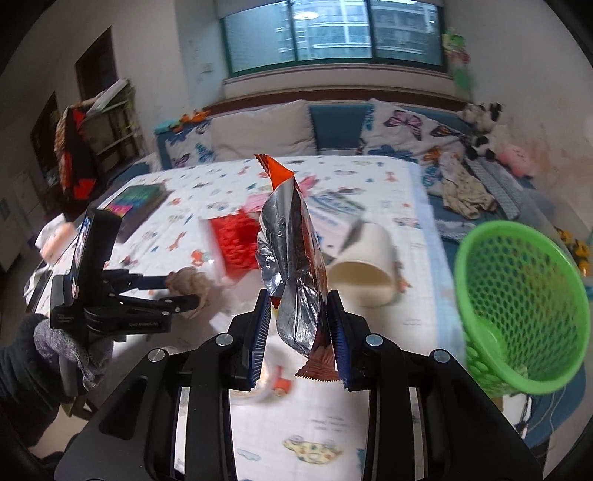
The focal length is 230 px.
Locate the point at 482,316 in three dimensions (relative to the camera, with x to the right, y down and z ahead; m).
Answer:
(0.394, 0.167, 0.348)

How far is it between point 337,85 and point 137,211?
1.76m

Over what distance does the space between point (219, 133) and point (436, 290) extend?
134.0 centimetres

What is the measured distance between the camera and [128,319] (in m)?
0.14

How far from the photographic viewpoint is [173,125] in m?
1.38

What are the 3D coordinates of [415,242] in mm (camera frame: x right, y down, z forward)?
(175, 6, 310)

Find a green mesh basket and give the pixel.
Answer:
(519, 296)

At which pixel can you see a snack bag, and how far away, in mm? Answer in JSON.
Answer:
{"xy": [292, 266], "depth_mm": 95}

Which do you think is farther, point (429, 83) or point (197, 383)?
point (429, 83)

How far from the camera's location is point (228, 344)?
0.07 metres

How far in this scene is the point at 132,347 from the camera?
8.63 inches

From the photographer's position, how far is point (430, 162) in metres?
0.95

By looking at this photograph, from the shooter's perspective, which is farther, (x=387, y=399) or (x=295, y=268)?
(x=295, y=268)

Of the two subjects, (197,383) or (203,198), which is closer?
(197,383)

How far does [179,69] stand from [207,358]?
1.90 m

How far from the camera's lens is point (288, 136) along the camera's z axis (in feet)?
3.74

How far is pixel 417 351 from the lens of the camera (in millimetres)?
192

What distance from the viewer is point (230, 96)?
1.78 meters

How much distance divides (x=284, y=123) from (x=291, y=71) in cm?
91.6
